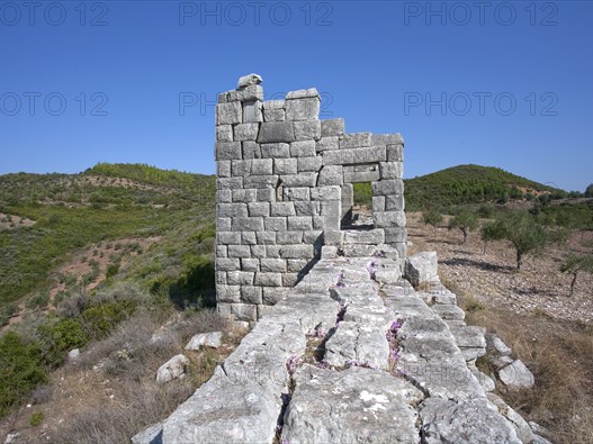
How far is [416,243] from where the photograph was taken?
1479 centimetres

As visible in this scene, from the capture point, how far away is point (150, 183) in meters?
43.2

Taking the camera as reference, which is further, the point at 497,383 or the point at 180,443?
the point at 497,383

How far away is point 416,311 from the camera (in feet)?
12.0

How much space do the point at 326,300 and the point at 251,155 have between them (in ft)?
12.2

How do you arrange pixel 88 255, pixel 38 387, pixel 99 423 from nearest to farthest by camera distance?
pixel 99 423
pixel 38 387
pixel 88 255

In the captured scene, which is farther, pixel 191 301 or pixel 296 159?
pixel 191 301

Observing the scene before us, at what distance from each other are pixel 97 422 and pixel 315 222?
4.05 m

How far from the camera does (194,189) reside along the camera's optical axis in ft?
140

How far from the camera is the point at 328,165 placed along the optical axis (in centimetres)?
635

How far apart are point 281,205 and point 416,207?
2488cm

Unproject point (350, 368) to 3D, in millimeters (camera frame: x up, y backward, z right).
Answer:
(-912, -2361, 335)

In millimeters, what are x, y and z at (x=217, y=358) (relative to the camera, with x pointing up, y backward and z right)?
(-1867, -5159, -1084)

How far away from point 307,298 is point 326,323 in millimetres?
625

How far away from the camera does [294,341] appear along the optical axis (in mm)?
2711

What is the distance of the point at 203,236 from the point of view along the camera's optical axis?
15263 mm

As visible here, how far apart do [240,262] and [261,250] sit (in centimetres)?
49

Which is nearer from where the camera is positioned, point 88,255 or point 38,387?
point 38,387

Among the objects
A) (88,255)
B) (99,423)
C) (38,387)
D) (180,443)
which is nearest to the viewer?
(180,443)

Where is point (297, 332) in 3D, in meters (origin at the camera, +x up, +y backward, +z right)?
(-0.84, -2.88, 0.01)

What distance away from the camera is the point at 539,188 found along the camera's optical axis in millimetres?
41759

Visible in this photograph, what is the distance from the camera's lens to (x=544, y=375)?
4972mm

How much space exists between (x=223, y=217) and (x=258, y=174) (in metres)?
1.02
